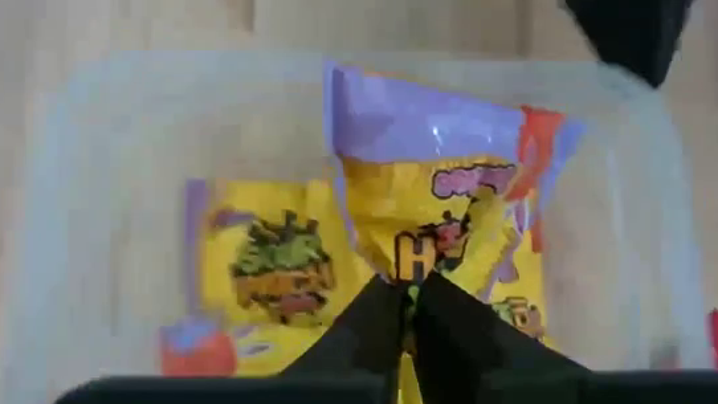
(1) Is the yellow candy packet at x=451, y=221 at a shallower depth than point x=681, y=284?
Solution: yep
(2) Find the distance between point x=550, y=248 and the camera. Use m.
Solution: 0.177 m from the camera.
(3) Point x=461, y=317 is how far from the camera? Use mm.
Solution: Roughly 75 mm.
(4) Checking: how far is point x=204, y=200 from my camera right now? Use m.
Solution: That's 0.168 m.
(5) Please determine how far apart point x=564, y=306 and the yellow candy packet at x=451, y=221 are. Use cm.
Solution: ~10.3 cm
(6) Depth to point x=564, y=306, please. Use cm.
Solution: It's roughly 17.1 cm from the lens.
